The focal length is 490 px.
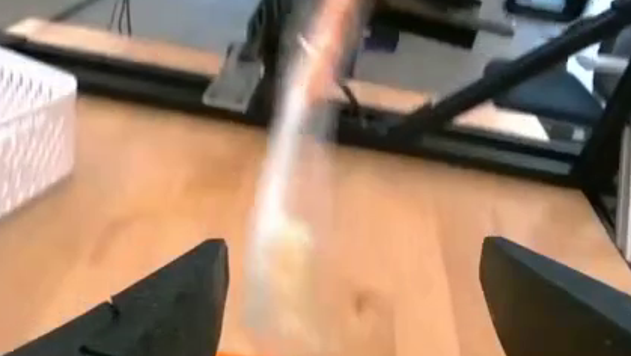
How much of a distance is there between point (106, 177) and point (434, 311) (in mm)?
300

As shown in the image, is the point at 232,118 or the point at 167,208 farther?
the point at 232,118

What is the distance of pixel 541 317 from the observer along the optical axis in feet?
0.278

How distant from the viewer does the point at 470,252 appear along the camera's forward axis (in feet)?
1.430

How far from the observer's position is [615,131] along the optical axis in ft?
1.680

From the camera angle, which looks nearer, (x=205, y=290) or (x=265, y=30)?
(x=205, y=290)

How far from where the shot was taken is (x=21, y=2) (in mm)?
2765

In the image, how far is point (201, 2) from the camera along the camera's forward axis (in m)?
3.272

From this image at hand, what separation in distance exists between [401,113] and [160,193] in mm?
308

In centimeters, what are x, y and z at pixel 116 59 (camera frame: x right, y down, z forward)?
(-24.0, -14.3, 58.1)

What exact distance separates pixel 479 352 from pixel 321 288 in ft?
0.397

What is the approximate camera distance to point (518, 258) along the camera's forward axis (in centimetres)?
9.3

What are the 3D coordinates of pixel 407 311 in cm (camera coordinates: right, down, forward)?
(6.8, 10.0, 36.7)

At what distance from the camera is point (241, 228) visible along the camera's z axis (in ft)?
1.341

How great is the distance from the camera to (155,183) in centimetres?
43.6

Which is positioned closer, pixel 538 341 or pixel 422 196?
pixel 538 341

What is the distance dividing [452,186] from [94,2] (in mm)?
3051

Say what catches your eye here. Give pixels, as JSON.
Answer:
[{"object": "brush", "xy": [303, 119]}]
